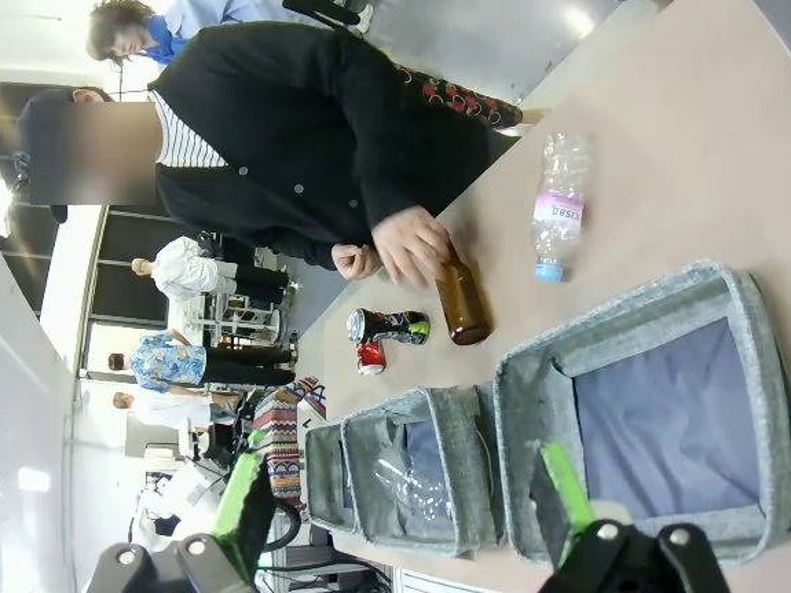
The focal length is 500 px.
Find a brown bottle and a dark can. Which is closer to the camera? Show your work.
Brown bottle: at (461, 299), depth ≈ 67.6 cm
Dark can: at (369, 326), depth ≈ 81.1 cm
Compare the depths: 67.6 < 81.1
Closer: brown bottle
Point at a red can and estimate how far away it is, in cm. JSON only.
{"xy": [372, 361], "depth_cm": 96.2}
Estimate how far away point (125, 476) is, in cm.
491.4
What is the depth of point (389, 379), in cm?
94.8
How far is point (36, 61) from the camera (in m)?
3.533
